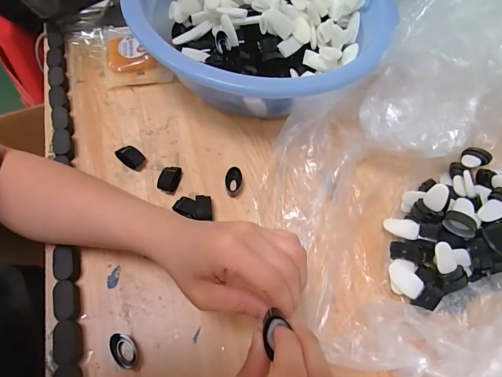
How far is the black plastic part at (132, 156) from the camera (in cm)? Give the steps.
Edges: (119, 148), (142, 168)
True span ≈ 3.7 cm
Span in pixels = √((142 - 119)² + (168 - 148)²) = 30 px
Focal length ≈ 320 px
Distance = focal length · true span / span in pixels = 320 · 3.7 / 30 = 39.5 cm
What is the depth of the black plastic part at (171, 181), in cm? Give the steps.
Edges: (171, 166), (171, 193)
True span ≈ 3.2 cm
Span in pixels = 193 - 166 = 27 px
Distance = focal length · true span / span in pixels = 320 · 3.2 / 27 = 37.9 cm
